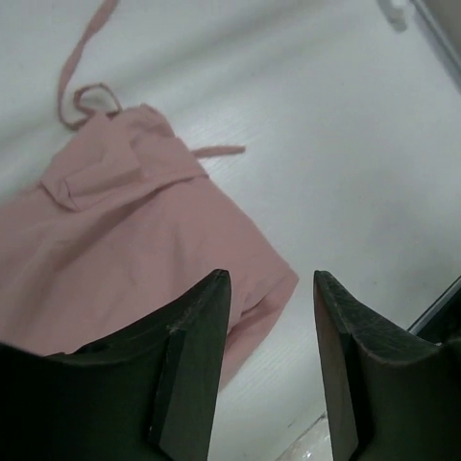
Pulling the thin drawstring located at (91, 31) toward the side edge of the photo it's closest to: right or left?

left

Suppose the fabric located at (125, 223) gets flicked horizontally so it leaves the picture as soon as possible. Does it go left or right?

left

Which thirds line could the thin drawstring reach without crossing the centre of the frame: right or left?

left

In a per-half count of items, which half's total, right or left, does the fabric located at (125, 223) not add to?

right

